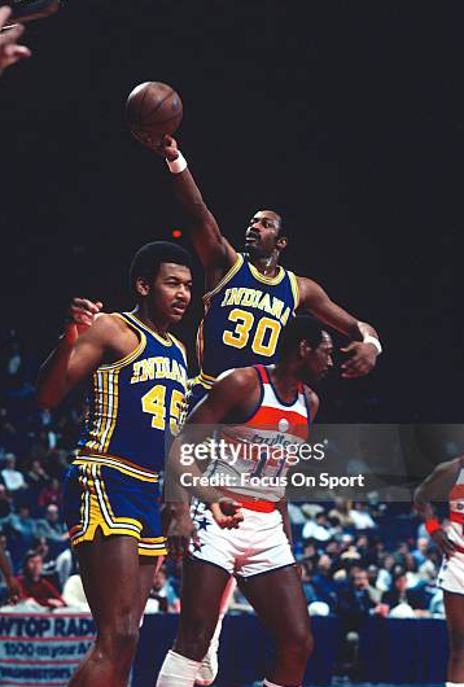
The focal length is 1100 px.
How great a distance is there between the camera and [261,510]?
552 centimetres

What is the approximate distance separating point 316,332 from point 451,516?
12.6 ft

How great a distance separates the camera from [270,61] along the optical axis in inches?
540

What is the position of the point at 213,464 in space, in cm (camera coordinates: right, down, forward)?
(-10, 61, 556)

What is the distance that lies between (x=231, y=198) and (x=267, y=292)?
34.1 ft

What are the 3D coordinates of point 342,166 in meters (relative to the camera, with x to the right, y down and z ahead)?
(1.59, -2.54, 15.74)

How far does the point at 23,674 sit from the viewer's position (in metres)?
9.93

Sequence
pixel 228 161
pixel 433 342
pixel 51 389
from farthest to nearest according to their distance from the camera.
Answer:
1. pixel 433 342
2. pixel 228 161
3. pixel 51 389

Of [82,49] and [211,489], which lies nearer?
[211,489]

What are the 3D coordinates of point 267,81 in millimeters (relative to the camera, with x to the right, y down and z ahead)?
(461, -3392, 14130)

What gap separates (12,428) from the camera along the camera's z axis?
51.3 ft

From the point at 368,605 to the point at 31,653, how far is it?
15.3 feet

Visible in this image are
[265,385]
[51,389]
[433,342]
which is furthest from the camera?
[433,342]

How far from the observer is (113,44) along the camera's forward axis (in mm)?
13336

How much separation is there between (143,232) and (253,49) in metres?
4.92

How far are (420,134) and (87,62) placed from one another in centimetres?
455

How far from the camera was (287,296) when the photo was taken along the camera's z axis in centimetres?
638

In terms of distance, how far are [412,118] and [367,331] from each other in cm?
911

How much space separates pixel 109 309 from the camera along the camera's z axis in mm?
18133

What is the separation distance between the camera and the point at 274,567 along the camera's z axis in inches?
211

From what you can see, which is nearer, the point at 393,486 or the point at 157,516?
the point at 157,516

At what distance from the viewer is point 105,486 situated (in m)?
4.75
